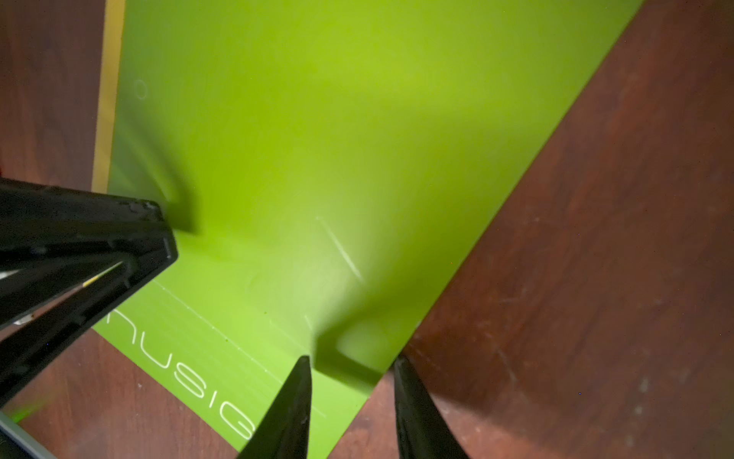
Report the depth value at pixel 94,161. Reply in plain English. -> It's roughly 115 millimeters from the lens.
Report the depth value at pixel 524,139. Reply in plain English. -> It's roughly 68 millimeters from the lens.
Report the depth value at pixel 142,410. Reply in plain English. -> It's roughly 153 millimeters from the lens.
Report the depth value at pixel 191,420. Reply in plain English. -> It's roughly 141 millimeters from the lens.
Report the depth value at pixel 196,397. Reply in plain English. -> It's roughly 135 millimeters from the lens.
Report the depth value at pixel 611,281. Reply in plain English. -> It's roughly 70 millimeters from the lens.
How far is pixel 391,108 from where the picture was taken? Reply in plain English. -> I'd say 75 millimeters.
